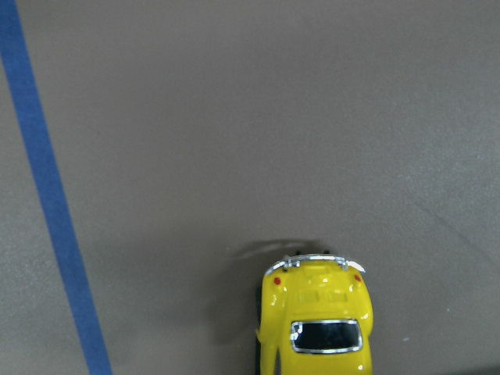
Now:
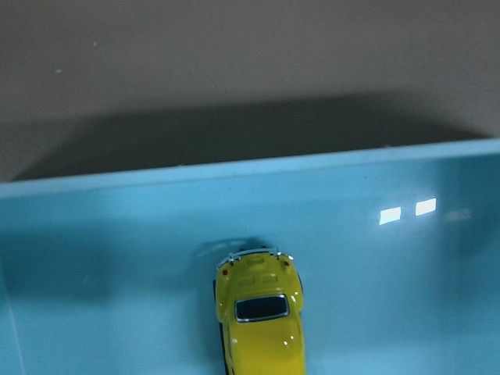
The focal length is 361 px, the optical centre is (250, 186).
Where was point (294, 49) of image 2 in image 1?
out of view
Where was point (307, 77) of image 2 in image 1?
out of view
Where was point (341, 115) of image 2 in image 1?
out of view
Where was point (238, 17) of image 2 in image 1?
out of view
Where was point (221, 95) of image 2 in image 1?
out of view
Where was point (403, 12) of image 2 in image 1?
out of view
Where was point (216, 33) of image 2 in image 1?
out of view
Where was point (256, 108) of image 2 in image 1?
out of view
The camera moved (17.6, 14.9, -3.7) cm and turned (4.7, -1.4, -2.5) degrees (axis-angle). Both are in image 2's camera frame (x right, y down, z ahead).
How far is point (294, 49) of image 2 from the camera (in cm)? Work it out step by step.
In image 1: out of view, so can't triangulate
Depth by eye ≈ 20.7 cm
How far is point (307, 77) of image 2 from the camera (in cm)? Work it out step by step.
In image 1: out of view, so can't triangulate
Depth by eye ≈ 21.0 cm
